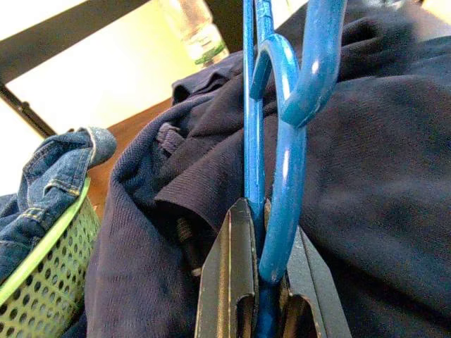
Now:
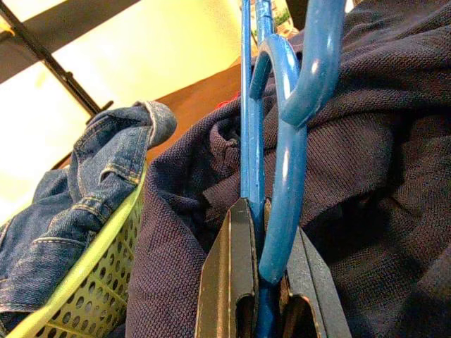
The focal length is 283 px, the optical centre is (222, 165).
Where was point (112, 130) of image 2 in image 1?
[58, 153]
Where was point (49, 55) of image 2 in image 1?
[3, 86]
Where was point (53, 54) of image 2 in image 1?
[7, 85]
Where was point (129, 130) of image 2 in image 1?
[72, 152]
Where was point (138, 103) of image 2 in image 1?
[81, 128]
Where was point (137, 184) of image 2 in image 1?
[77, 195]
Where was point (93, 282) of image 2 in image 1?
[38, 282]
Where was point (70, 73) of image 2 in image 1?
[26, 103]
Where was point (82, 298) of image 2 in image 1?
[27, 296]
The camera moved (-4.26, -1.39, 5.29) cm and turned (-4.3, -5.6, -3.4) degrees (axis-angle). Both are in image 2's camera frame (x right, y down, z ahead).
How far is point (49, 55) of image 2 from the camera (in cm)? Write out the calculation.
In image 1: (3, 86)
Lens distortion: small
Corrected for the turn = (3, 86) rotated by (4.3, 5.6, 3.4) degrees = (45, 57)
Shift in x = 45 - 49 = -4 px, too small to triangulate
Estimated depth ≈ 83.0 cm
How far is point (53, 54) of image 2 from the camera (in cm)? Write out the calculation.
In image 1: (7, 85)
Lens distortion: small
Corrected for the turn = (7, 85) rotated by (4.3, 5.6, 3.4) degrees = (48, 56)
Shift in x = 48 - 53 = -5 px, too small to triangulate
Estimated depth ≈ 85.6 cm
